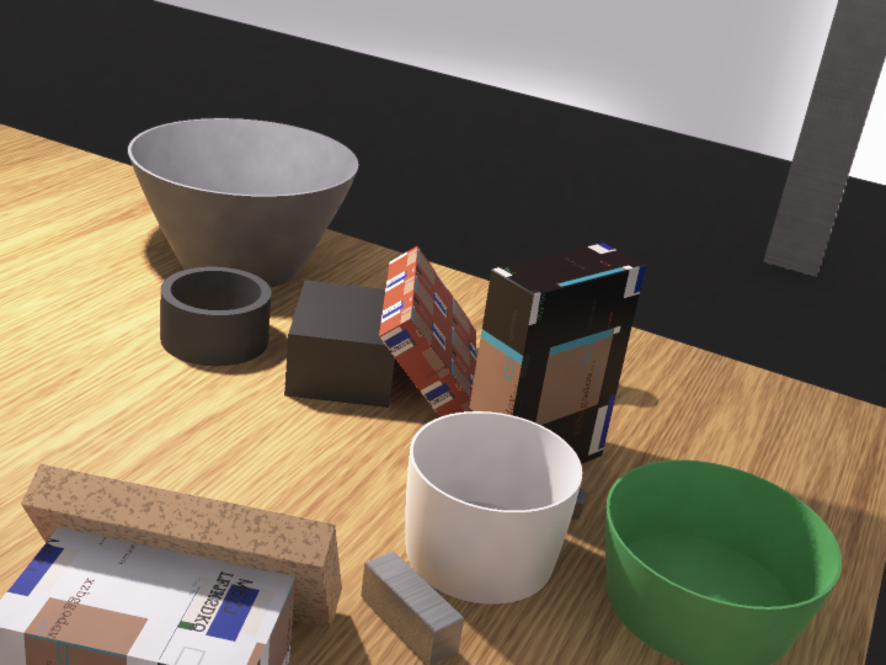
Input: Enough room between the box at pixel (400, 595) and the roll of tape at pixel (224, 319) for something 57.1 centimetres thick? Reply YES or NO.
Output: NO.
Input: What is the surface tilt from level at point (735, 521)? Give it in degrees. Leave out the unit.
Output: 78
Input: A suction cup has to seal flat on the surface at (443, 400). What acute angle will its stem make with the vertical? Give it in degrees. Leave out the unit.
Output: 90
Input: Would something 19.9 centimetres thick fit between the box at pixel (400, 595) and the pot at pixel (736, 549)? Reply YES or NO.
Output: NO.
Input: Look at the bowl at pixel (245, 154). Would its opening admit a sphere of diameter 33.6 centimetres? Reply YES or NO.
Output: NO.
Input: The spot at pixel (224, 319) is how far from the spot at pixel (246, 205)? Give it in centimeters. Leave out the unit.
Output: 11.6
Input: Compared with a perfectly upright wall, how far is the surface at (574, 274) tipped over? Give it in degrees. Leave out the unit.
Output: 90
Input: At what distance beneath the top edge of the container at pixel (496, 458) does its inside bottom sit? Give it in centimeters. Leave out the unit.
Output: 7.2
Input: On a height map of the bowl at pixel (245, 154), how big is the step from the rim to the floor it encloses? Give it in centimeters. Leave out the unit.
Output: 11.0
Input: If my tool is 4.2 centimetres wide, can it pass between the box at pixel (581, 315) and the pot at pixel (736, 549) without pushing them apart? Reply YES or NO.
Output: YES.
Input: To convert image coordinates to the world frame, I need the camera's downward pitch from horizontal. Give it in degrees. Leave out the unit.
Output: 28
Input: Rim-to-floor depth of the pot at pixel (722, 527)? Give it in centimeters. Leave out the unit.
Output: 5.5
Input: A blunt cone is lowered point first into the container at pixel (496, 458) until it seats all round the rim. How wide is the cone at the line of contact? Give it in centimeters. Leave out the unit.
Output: 10.8
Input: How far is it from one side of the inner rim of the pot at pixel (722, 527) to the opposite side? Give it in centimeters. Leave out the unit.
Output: 14.4
